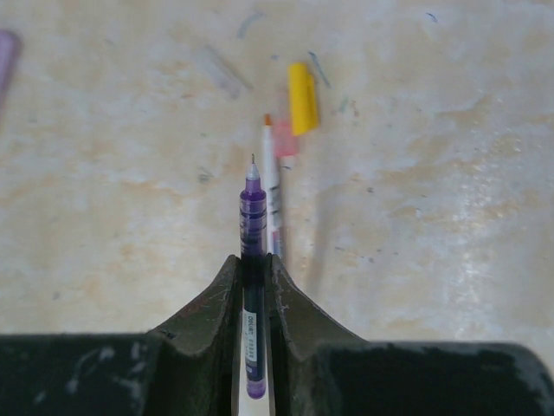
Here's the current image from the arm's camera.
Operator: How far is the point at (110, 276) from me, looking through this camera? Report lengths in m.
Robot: About 0.286 m.
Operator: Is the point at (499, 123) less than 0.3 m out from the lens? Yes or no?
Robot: Yes.
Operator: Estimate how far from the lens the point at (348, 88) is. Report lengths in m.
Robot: About 0.223 m.
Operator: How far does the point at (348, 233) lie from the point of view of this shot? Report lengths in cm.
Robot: About 23.3 cm.
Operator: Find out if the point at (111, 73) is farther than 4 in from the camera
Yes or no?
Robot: Yes.
